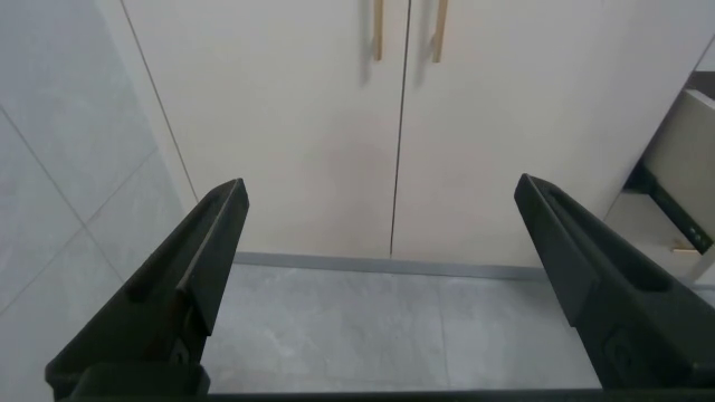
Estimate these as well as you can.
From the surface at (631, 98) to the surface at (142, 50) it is 696 mm.
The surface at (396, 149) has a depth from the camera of 596 mm.
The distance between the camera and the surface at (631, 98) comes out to 514 mm.
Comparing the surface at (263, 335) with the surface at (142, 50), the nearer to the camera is the surface at (142, 50).
